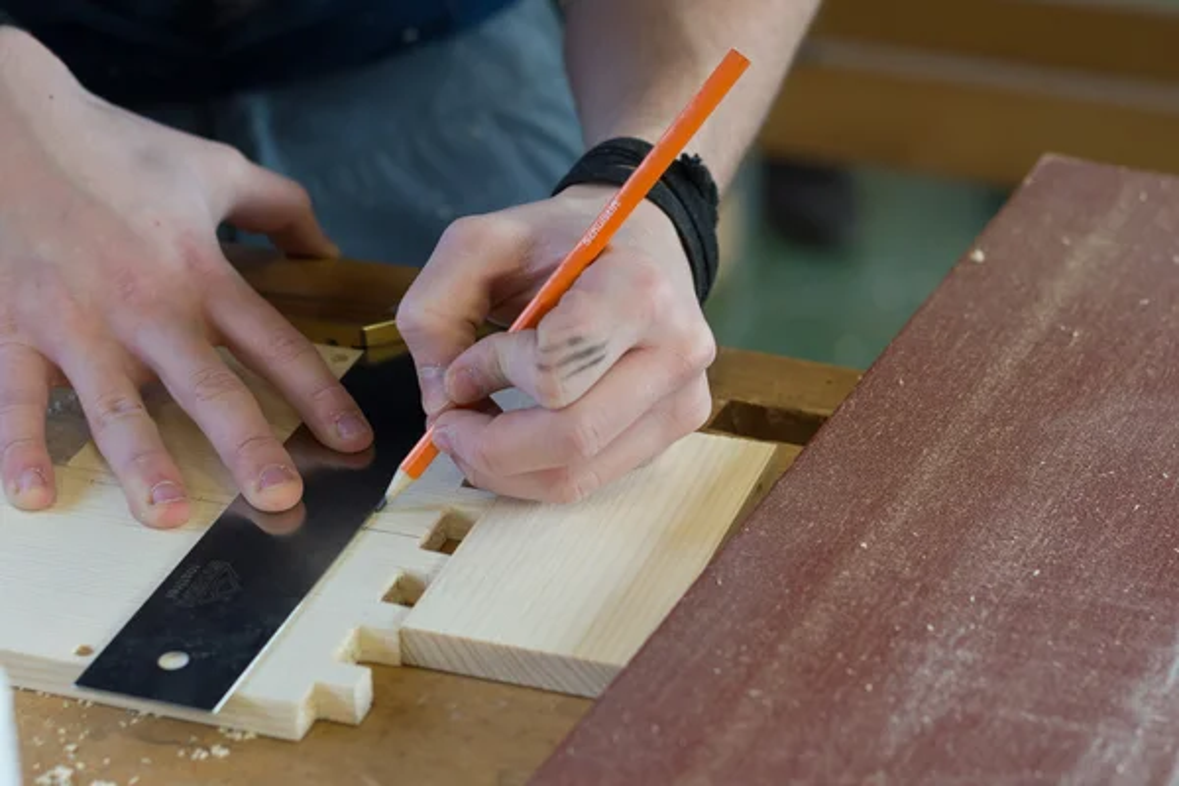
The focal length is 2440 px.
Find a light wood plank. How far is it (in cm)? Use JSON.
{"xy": [582, 572], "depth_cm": 70.6}
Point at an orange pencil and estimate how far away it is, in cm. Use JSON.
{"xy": [602, 230], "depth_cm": 73.3}
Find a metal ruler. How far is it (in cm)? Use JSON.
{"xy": [262, 559], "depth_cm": 71.6}
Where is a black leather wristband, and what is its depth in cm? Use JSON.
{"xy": [667, 195], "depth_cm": 81.0}
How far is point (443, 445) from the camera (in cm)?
73.3
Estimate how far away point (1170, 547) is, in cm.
69.9
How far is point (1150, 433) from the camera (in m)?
0.75
